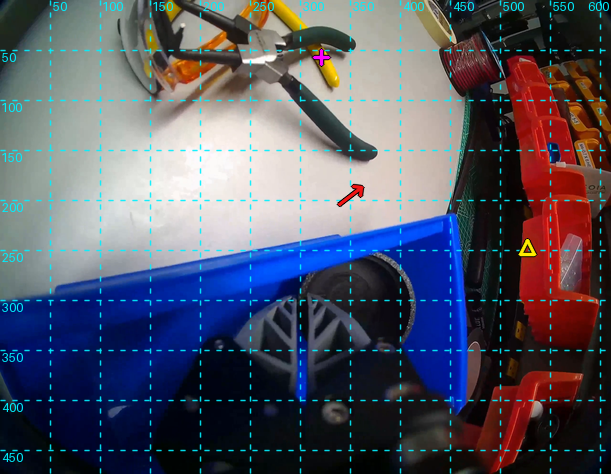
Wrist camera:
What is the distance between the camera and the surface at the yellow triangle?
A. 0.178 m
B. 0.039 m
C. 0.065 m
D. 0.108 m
A. 0.178 m
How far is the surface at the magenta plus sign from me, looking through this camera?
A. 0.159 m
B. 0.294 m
A. 0.159 m
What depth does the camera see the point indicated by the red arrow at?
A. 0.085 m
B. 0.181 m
B. 0.181 m
